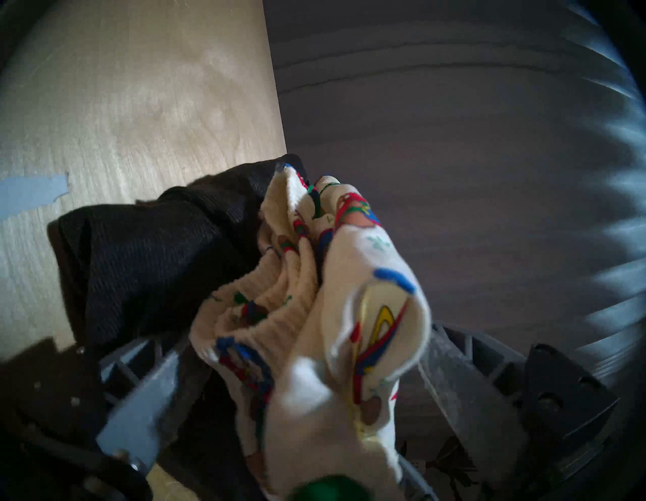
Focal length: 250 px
The distance separating the surface at (x=541, y=129) and the black pants located at (x=146, y=267) is roughly 46.1 inches.
The z-distance from the camera to the black pants located at (x=146, y=267) is 3.4 inches.
The Euclidean distance from the surface at (x=240, y=373) to the surface at (x=470, y=436) measures 2.9 inches.
Measured from the camera, the surface at (x=551, y=231) is 32.9 inches away.
The range from the camera to the surface at (x=436, y=430) is 47.5 inches.
As for the surface at (x=376, y=89) and the surface at (x=470, y=436), the farther away is the surface at (x=376, y=89).
From the lens, the surface at (x=240, y=373) is about 3.1 inches away.
The vector from the surface at (x=440, y=150) to the surface at (x=551, y=231) has a length of 22.8 inches.
